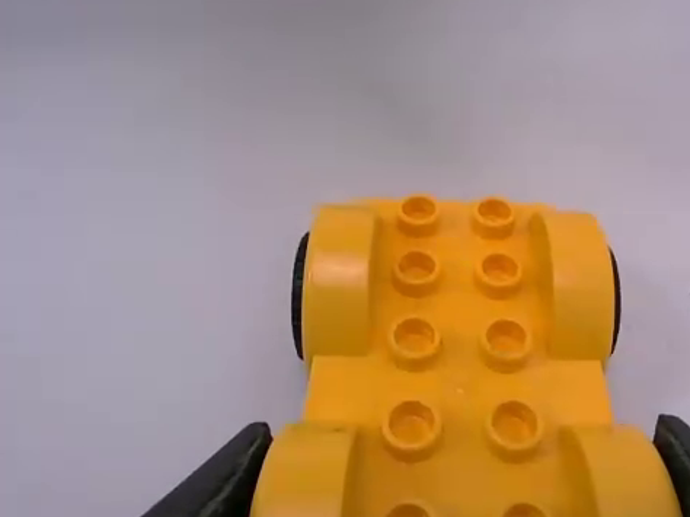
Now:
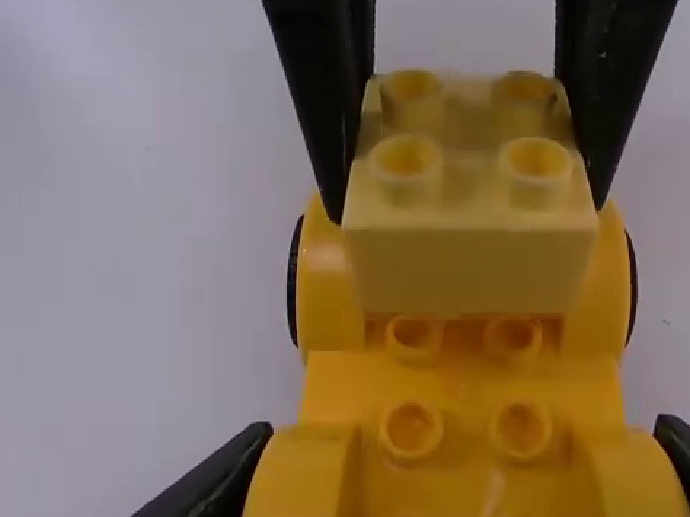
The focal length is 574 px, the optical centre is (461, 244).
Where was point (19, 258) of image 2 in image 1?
out of view
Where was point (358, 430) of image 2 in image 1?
moved
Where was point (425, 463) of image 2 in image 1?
moved
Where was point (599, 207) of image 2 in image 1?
moved
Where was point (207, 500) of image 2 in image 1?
on the gripper
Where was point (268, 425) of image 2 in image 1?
on the gripper
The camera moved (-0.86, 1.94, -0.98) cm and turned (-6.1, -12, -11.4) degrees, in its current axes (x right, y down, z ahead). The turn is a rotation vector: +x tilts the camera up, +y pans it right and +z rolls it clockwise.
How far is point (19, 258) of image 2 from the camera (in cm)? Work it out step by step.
Same point in image 1: out of view, so can't triangulate
Depth ~ 14.0 cm
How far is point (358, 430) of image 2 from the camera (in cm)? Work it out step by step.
Same point in image 1: it moved, so can't triangulate
Depth ~ 8.7 cm
